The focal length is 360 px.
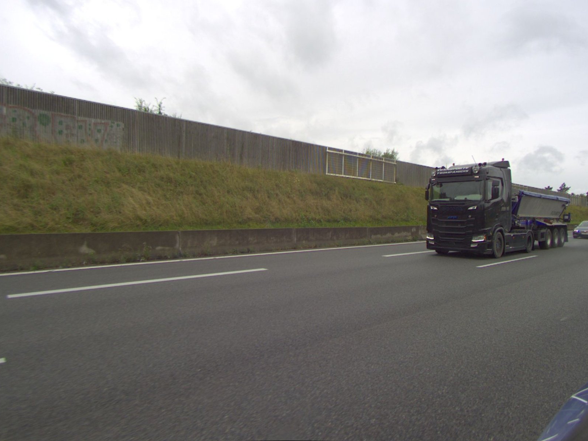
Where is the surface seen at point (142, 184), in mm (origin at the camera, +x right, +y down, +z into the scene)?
(-7263, -1652, 17454)

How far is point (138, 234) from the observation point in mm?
12483

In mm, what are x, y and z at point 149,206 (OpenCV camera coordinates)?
(-6601, -605, 16613)

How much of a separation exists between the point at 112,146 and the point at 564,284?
20.2 metres

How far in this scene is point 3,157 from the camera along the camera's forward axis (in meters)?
14.8

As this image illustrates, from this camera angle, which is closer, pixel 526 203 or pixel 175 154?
pixel 526 203

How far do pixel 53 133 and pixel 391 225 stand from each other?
1960 centimetres

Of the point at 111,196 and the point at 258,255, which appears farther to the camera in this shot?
the point at 111,196

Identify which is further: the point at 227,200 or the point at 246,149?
the point at 246,149

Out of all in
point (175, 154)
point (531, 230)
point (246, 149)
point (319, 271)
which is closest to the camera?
point (319, 271)

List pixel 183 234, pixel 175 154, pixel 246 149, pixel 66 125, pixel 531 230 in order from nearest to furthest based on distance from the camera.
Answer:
pixel 183 234
pixel 531 230
pixel 66 125
pixel 175 154
pixel 246 149

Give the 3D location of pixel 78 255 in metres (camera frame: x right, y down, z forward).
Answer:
(-6.63, 1.05, 11.18)

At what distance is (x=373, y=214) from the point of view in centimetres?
2709

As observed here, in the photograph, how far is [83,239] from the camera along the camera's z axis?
1134 centimetres

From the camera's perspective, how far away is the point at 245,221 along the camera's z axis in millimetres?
19387

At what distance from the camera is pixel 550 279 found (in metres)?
8.96

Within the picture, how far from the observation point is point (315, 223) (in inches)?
886

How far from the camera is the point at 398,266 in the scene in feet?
37.0

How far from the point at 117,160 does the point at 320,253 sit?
1135 cm

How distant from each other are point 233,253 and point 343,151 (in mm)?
20301

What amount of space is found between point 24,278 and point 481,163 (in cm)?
1535

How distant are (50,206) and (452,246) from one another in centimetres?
1562

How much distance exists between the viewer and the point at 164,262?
11694mm
